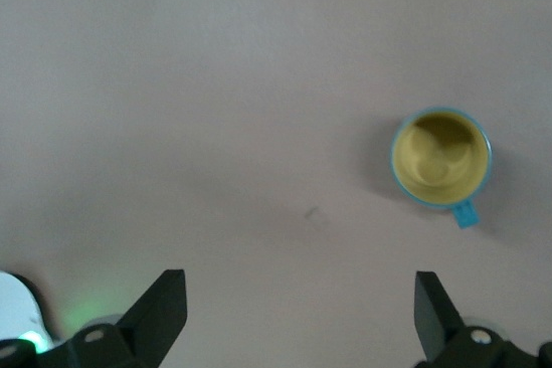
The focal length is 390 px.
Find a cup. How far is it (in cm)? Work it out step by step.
Location: (440, 149)
Endpoints: (429, 206), (452, 108)
Size in pixels = √((452 - 429)² + (206 - 108)²) = 101 px
Physical size ≈ 9.8 cm
Distance from the camera = focal length × physical size / size in pixels = 390 × 9.8 / 101 = 37.8 cm
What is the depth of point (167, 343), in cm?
13.4
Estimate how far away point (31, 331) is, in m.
0.531
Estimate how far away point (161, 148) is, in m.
0.499
